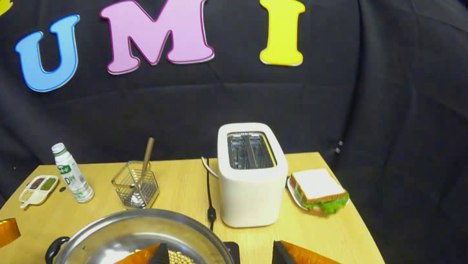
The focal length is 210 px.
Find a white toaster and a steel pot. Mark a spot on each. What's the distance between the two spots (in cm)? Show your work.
White toaster: at (252, 166), depth ≈ 37.3 cm
Steel pot: at (126, 231), depth ≈ 31.1 cm
Difference in the image plane ≈ 25.2 cm
Depth difference = 37.3 - 31.1 = 6.2 cm
Distance = √(difference in the image plane² + depth difference²) = √(25.2² + 6.2²) = 26.0 cm
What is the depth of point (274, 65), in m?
0.661
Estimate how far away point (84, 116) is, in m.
0.707
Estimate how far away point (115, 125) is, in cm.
74.5
